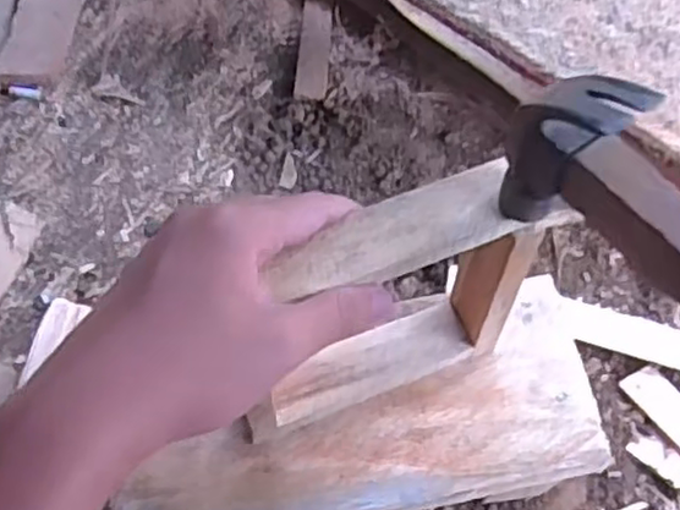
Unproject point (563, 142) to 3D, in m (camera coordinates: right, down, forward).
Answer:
(0.080, -0.040, 0.296)

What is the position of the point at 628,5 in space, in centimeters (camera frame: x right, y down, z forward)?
(20.5, -17.7, 58.3)

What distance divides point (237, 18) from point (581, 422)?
0.467m

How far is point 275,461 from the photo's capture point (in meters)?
0.454

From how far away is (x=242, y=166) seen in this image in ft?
2.205

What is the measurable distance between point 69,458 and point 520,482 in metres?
0.267

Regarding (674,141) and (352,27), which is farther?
(352,27)

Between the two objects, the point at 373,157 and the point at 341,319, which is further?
the point at 373,157

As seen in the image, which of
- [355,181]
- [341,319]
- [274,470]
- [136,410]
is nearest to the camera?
[136,410]

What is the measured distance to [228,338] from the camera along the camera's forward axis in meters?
0.297

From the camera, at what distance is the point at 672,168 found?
58.0cm

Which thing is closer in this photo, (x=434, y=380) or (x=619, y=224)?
(x=619, y=224)

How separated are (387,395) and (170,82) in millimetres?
377

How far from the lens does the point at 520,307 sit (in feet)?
1.644

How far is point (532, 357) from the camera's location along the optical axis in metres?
0.488

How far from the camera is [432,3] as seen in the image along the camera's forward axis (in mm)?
593

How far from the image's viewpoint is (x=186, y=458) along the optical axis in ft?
1.485

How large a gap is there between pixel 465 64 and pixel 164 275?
44.2 cm

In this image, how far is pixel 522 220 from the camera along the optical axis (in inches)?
13.90

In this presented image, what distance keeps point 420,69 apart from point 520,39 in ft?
0.409

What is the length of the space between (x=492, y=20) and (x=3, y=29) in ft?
1.445

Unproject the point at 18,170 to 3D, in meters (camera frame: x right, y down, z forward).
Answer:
(-0.266, -0.070, 0.683)

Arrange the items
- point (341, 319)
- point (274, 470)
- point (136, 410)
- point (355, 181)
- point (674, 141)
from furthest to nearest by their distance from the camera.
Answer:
point (355, 181) > point (674, 141) > point (274, 470) > point (341, 319) > point (136, 410)
